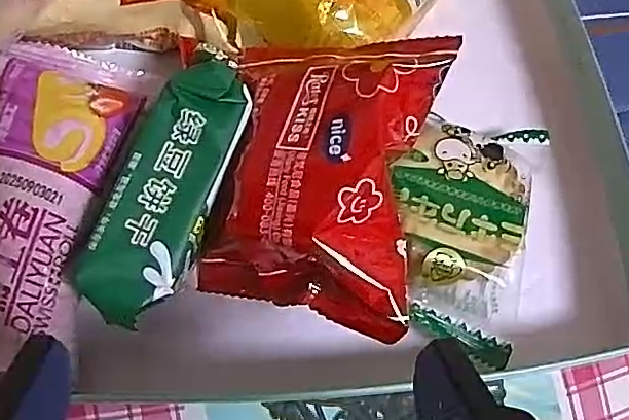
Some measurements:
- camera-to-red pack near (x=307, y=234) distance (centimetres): 15.2
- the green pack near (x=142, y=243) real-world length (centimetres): 7.8
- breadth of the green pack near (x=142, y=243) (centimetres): 2.6
